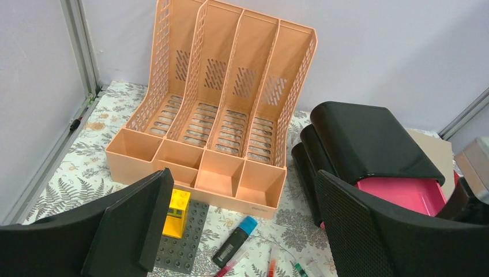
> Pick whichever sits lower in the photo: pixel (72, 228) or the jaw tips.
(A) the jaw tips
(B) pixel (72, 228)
(B) pixel (72, 228)
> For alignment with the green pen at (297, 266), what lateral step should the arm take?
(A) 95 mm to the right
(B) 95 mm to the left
(A) 95 mm to the right
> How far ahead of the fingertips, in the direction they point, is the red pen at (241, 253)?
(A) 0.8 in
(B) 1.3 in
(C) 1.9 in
(C) 1.9 in
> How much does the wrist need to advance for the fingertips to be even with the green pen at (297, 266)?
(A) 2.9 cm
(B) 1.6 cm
(A) 2.9 cm
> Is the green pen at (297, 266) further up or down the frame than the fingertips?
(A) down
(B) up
(A) down
